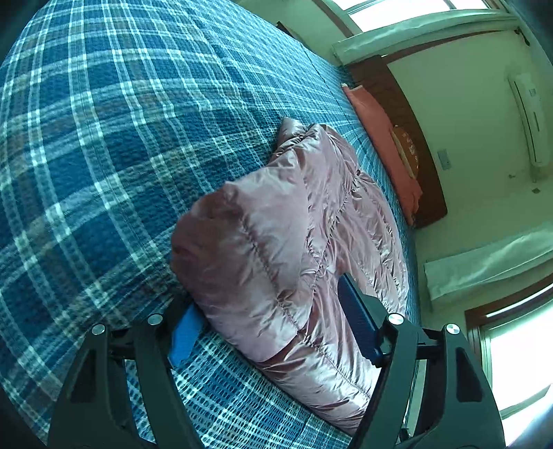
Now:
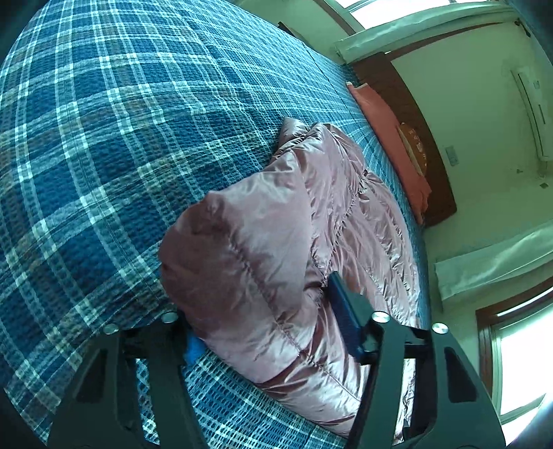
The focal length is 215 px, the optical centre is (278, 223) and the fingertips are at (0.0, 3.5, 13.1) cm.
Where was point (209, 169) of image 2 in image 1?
[215, 163]
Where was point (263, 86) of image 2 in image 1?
[264, 86]
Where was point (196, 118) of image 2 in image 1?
[203, 114]
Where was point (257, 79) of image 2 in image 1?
[258, 79]
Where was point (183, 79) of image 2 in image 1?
[191, 76]
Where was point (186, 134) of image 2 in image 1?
[195, 129]
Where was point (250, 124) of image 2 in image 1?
[252, 122]
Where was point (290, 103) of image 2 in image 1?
[288, 104]
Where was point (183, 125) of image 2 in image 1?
[192, 120]
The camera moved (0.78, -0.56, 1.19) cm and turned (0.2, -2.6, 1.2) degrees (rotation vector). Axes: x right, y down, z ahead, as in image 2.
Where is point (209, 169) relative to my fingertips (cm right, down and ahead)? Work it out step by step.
Same point in image 1: (215, 163)
Lens distortion: small
Without the rotation = (215, 163) rotated by (-0.2, 2.6, -1.2) degrees = (224, 166)
Shift in x = 224 - 209 = 15 px
Pixels from centre = 224 - 278 = -54 px
Depth = (focal length · move right - pixels from centre · move ahead) / shift = (215 · 0.78 - (-54) · 1.19) / 15 = (167.7 - (-64.26)) / 15 = 231.96 / 15 = 15.5 cm
Right of the camera ≈ -5.3 cm
Down from the camera ≈ -4.2 cm
Offset = (right, down, depth) - fingertips = (-5.3, -4.2, 15.5) - (0.0, 3.5, 13.1) = (-5.3, -7.7, 2.4) cm
Between the fingers? no
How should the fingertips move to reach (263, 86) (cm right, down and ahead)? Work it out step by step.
Same point in image 1: (264, 86)
Lens distortion: too large to triangulate
Estimated depth ≈ 24.5 cm
Right of the camera ≈ -2.0 cm
Down from the camera ≈ -18.4 cm
Offset = (right, down, depth) - fingertips = (-2.0, -18.4, 24.5) - (0.0, 3.5, 13.1) = (-2.0, -21.9, 11.4) cm
Between the fingers? no
